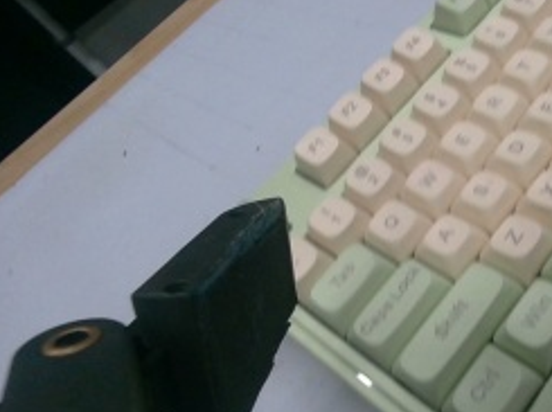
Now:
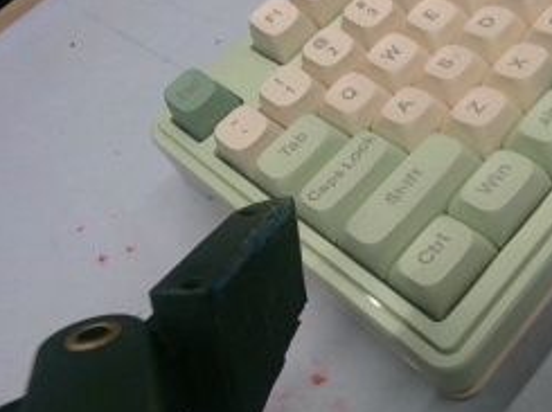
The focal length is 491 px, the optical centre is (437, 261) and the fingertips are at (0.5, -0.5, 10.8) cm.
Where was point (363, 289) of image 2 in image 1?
out of view
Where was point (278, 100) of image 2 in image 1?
[326, 230]
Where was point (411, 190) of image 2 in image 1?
[458, 323]
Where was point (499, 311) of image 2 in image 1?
out of view
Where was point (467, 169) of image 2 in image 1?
[510, 299]
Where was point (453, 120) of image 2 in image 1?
[493, 250]
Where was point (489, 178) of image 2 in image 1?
[532, 310]
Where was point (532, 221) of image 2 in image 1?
out of view
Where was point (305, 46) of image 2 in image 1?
[346, 172]
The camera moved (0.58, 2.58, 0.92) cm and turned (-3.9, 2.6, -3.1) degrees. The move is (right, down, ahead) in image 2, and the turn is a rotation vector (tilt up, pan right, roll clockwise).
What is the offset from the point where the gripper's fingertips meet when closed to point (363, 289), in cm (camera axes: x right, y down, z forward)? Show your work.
Same point in image 1: out of view, so can't triangulate
Estimated depth ≈ 12.2 cm
Right of the camera = (x − centre x) × depth ÷ focal length = (363 − 437) × 12.2 ÷ 491 = -1.8 cm
Down from the camera = (y − centre y) × depth ÷ focal length = (289 − 261) × 12.2 ÷ 491 = 0.7 cm
Offset = (right, down, depth) − fingertips = (-1.8, 0.7, 12.2) − (0.5, -0.5, 10.8) = (-2.3, 1.2, 1.4) cm
Between the fingers? maybe
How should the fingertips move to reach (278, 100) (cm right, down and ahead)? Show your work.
Same point in image 1: (326, 230)
Lens distortion: small
With the camera's turn undone = (326, 230) rotated by (3.9, -2.6, 3.1) degrees = (304, 189)
Parallax in y = 189 − 100 = 89 px
Pixels from centre = 189 − 261 = -72 px
Depth = (focal length × move down − pixels from centre × move ahead) ÷ parallax = (491 × 2.58 − (-72) × 0.92) ÷ 89 = (1266.78 − (-66.24)) ÷ 89 = 1333.02 ÷ 89 = 15.0 cm
Right of the camera = (x − centre x) × depth ÷ focal length = (278 − 437) × 15.0 ÷ 491 = -4.9 cm
Down from the camera = (y − centre y) × depth ÷ focal length = (100 − 261) × 15.0 ÷ 491 = -4.9 cm
Offset = (right, down, depth) − fingertips = (-4.9, -4.9, 15.0) − (0.5, -0.5, 10.8) = (-5.4, -4.4, 4.2) cm
Between the fingers? no
